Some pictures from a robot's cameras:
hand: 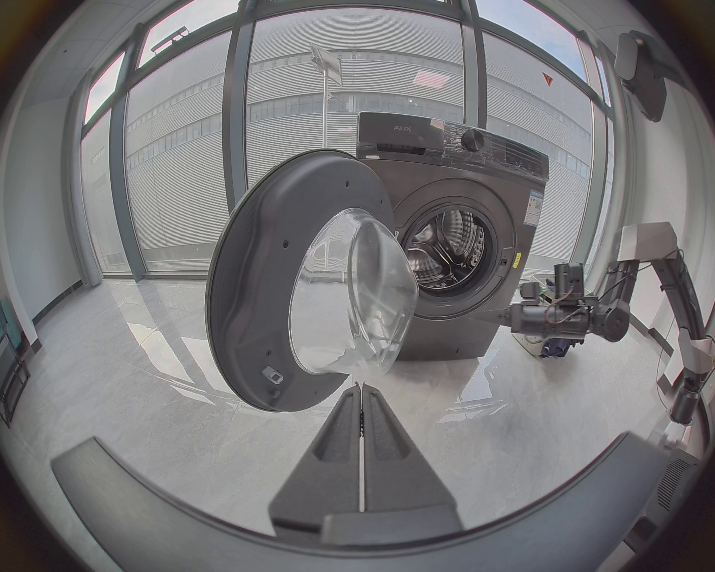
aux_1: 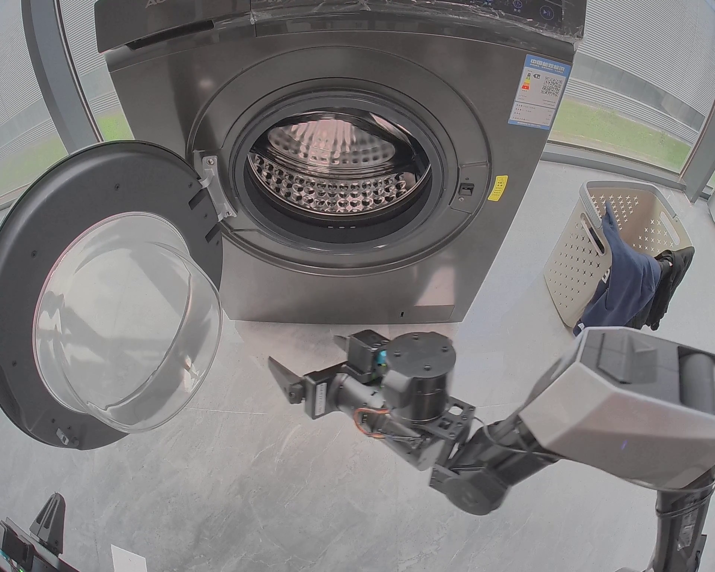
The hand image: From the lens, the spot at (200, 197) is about 109.0 centimeters away.
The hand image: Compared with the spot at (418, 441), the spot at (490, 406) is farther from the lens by 7.3 centimeters.
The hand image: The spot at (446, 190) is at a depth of 44.6 centimeters.
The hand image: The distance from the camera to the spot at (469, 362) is 74.3 centimeters.
